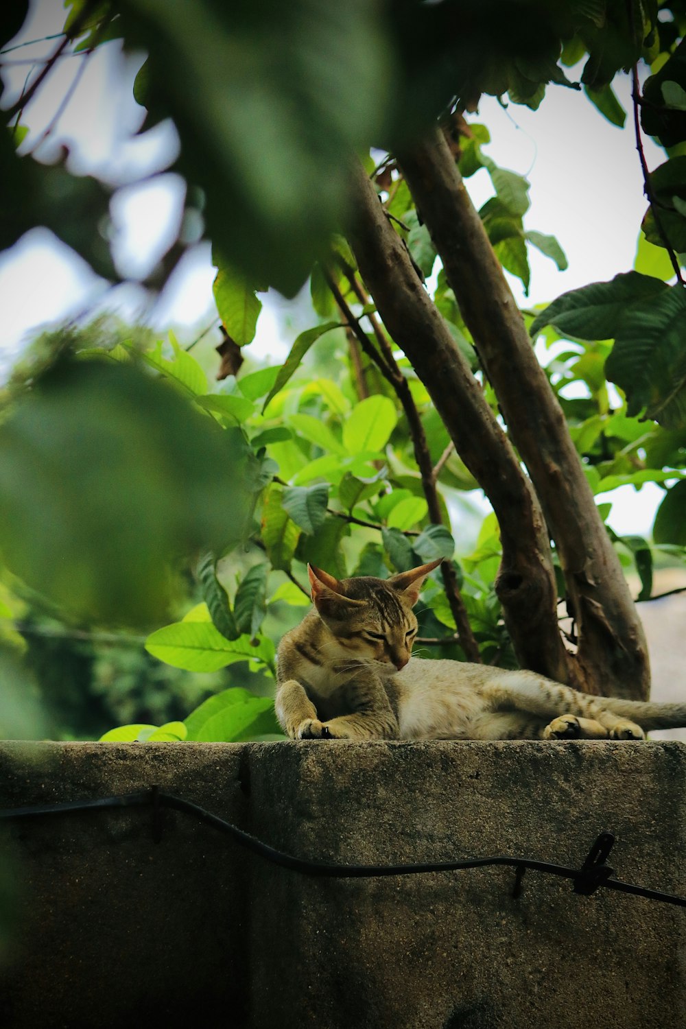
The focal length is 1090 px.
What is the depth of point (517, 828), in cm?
74.3
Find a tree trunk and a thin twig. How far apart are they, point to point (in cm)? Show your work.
Tree trunk: at (535, 426), depth ≈ 111.7 cm
Thin twig: at (416, 444), depth ≈ 120.6 cm
Offset in the image plane ≈ 11.6 cm
Depth offset = 120.6 − 111.7 = 8.9 cm
Straight-line distance = √(offset in the image plane² + depth offset²) = √(11.6² + 8.9²) = 14.6 cm
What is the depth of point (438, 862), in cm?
72.5
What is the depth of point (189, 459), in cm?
40.1
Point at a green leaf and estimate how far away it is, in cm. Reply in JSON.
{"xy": [597, 306], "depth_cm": 89.9}
